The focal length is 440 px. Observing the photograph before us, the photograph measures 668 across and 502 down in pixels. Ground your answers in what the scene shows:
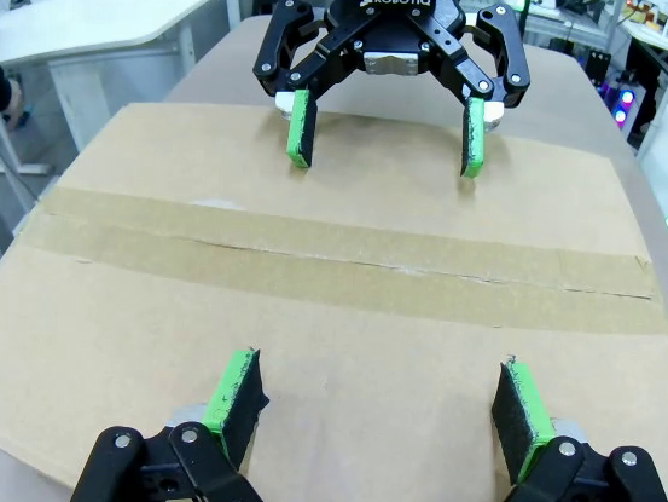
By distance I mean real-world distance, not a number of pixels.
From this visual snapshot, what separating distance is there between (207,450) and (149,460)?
0.058 feet

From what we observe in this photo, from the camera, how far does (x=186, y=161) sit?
24.8 cm

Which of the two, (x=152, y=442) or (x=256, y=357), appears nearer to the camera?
(x=152, y=442)

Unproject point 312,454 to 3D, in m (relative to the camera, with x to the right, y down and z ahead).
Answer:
(-0.008, 0.069, 0.138)

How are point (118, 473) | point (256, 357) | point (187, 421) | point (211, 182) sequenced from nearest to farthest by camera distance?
point (118, 473) < point (187, 421) < point (256, 357) < point (211, 182)

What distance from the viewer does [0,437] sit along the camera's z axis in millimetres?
132

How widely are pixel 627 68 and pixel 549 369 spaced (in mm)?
2311

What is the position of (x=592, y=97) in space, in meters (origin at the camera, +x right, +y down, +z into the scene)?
(0.378, -0.229, 0.541)

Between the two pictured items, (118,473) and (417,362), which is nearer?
(118,473)

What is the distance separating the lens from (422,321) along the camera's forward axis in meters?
0.175

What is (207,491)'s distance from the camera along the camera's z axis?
3.03 inches

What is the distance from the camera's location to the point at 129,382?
0.156 metres

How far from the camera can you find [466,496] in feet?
0.414

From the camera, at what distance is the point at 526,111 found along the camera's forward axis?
49.5 centimetres

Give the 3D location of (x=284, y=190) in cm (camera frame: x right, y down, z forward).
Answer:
(-2.6, -3.2, 22.9)

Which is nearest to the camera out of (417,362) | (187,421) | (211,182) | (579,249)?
(187,421)

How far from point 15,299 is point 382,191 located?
0.201 m

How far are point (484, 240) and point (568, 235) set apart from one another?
4.8cm

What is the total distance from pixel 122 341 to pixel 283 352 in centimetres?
7.0

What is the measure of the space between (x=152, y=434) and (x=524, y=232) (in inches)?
7.51

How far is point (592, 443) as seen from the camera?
5.25 inches

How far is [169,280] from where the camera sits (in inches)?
7.49
